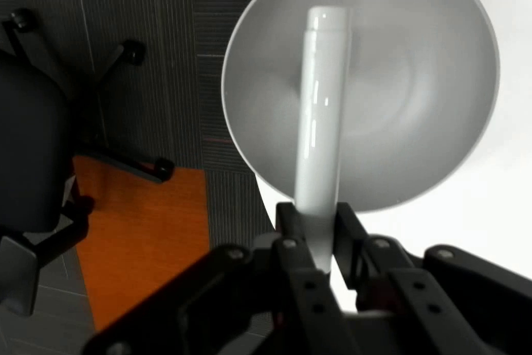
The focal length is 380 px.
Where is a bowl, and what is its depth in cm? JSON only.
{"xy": [405, 165], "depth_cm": 27.7}
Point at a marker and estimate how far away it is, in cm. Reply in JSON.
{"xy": [320, 113], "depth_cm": 14.7}
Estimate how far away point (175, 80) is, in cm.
110.9
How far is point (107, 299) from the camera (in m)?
1.596
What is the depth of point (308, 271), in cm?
10.4
